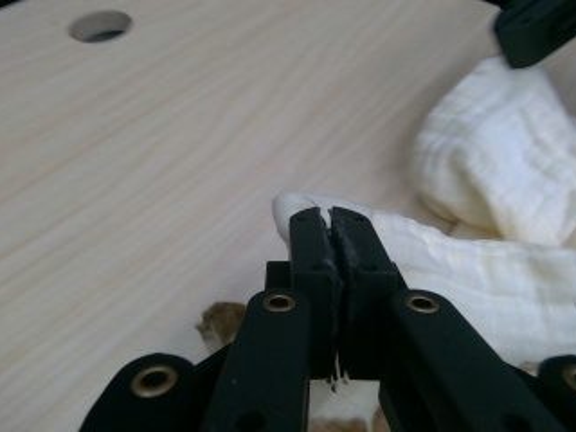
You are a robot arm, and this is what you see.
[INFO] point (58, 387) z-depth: 161 mm
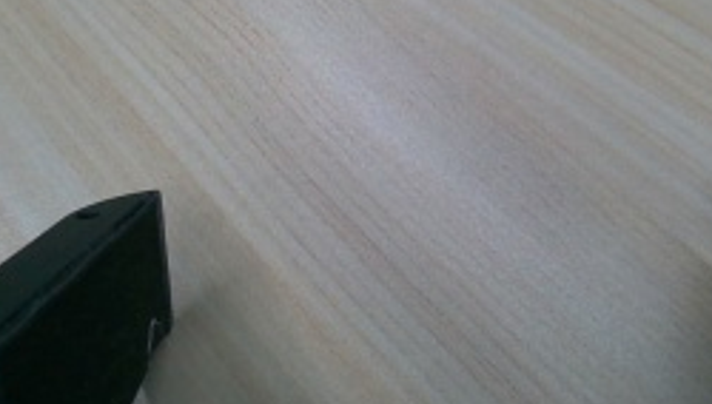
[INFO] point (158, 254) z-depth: 81 mm
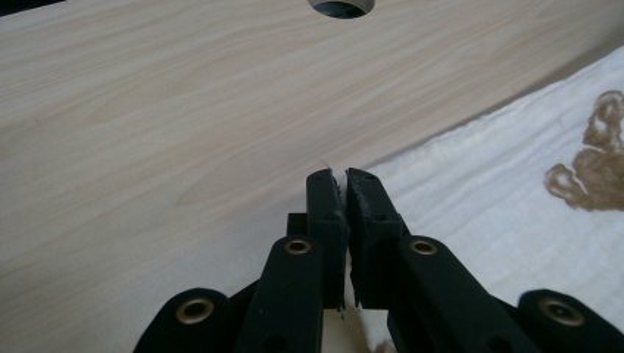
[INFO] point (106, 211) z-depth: 144 mm
